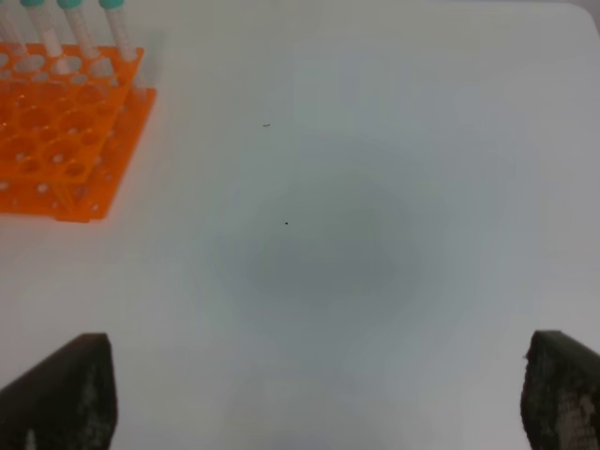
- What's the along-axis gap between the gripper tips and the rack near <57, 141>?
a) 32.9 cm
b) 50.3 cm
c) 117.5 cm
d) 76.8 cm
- a) 32.9 cm
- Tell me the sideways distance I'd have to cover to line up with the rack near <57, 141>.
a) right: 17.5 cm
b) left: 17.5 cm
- b) left: 17.5 cm
